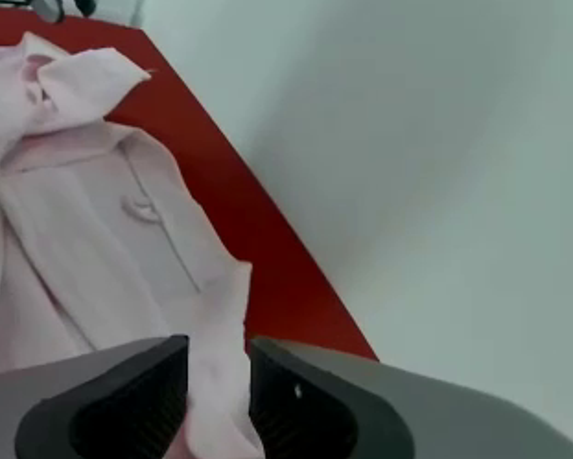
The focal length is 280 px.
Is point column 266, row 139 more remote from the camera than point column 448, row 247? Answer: Yes
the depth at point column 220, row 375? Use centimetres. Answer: Depth: 15.8 cm.
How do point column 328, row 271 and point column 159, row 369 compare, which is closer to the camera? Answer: Point column 159, row 369.
